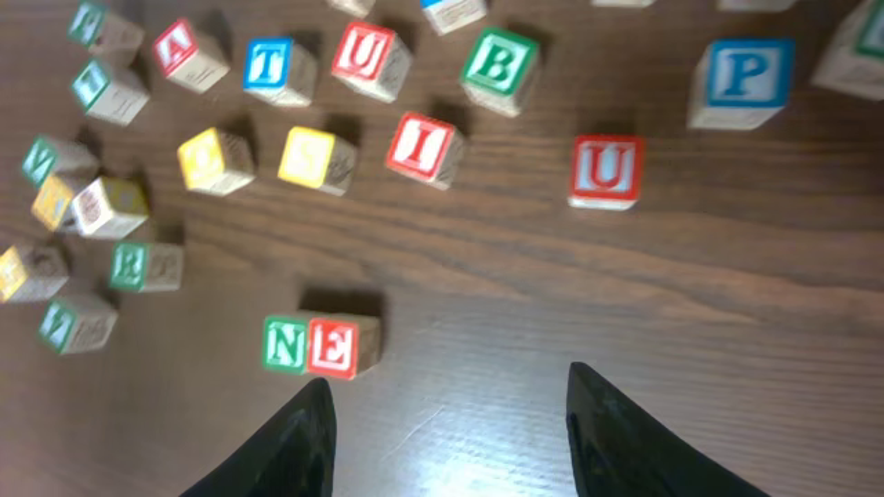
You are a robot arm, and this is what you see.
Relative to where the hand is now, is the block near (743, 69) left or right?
right
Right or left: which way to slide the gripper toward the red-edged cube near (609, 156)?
right
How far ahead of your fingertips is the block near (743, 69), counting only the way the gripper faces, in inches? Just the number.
5.3
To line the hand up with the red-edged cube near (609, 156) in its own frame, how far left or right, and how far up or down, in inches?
3.1 right, then 0.9 up
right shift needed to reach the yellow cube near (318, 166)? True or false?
False
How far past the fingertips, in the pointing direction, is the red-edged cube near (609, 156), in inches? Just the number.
5.3
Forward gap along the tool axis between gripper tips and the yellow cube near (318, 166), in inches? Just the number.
7.0
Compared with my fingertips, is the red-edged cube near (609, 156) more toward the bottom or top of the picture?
Top
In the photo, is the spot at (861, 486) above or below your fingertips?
Below
